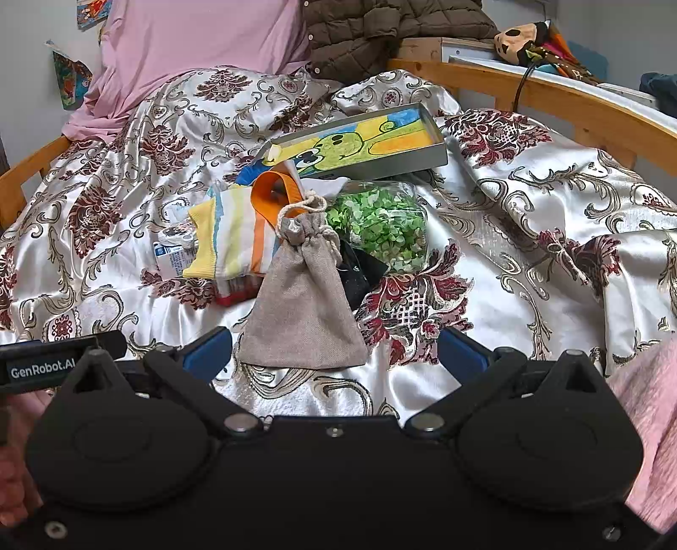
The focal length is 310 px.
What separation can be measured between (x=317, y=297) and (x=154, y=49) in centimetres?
125.6

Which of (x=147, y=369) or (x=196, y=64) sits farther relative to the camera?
(x=196, y=64)

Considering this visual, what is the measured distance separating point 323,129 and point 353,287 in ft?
1.556

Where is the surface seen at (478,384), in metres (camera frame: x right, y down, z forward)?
(0.034, 0.029, 0.072)

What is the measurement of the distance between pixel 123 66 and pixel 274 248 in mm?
1197

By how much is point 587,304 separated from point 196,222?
405mm

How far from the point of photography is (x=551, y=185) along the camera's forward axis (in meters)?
0.306

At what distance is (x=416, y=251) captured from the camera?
327 mm

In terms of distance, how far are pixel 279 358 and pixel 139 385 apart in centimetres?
17.0

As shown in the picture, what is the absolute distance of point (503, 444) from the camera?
0.047 m

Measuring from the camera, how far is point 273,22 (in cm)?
96.6

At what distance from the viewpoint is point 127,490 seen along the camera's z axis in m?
0.033

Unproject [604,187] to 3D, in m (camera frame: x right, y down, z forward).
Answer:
(0.313, -0.102, 0.272)

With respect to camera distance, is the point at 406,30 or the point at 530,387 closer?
the point at 530,387

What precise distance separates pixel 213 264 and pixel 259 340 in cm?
8.4

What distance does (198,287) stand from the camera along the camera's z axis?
320 millimetres

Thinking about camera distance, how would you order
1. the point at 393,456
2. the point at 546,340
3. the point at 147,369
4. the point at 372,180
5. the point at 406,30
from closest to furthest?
the point at 393,456 → the point at 147,369 → the point at 546,340 → the point at 372,180 → the point at 406,30

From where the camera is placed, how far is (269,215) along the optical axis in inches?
12.03

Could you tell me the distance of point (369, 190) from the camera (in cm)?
38.3

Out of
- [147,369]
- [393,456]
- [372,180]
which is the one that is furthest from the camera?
[372,180]

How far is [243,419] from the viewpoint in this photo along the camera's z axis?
59 millimetres

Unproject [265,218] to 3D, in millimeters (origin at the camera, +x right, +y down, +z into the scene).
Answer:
(-79, -54, 303)

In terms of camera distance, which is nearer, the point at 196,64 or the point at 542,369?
the point at 542,369
